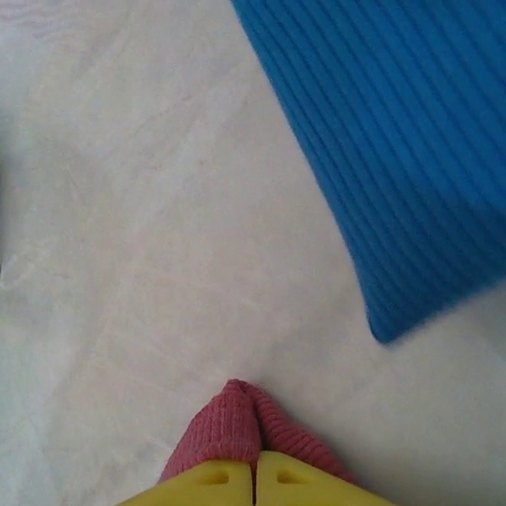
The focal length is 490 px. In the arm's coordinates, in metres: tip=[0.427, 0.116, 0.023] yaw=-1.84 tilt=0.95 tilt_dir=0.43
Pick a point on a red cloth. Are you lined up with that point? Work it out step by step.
Red cloth: pixel (243, 424)
Where the gripper would land if lowered vertically: (290, 473)
Gap right in the image ≈ 0.001 m
Gap up in the image ≈ 0.011 m
Image right, in the arm's axes = (cos(yaw), sin(yaw)) = (cos(-1.84), sin(-1.84)) = (-0.266, -0.964)
Image up, in the arm's axes = (-sin(yaw), cos(yaw)) = (0.964, -0.266)
Move = gap right × image right + gap up × image up = 0.001 × (-0.266, -0.964) + 0.011 × (0.964, -0.266) = (0.010, -0.004) m
Target = tip + move = (0.427, 0.116) + (0.010, -0.004) = (0.437, 0.112) m
Length of the move = √(0.010² + (-0.004)²) = 0.011 m
Lined up (within 0.02 m)? 0.011 < 0.02, so yes
